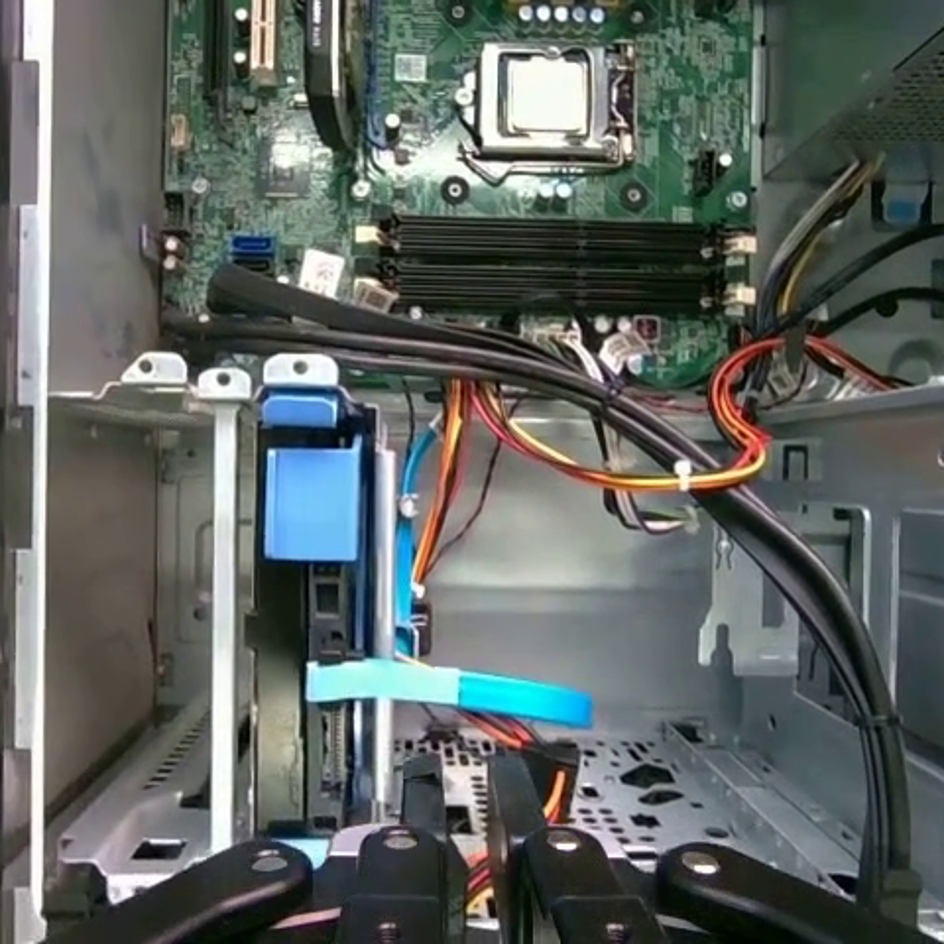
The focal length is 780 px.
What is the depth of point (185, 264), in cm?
32.1
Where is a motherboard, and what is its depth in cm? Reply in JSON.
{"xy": [530, 168], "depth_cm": 32.3}
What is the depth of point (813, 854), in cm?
21.9
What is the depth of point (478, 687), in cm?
18.0
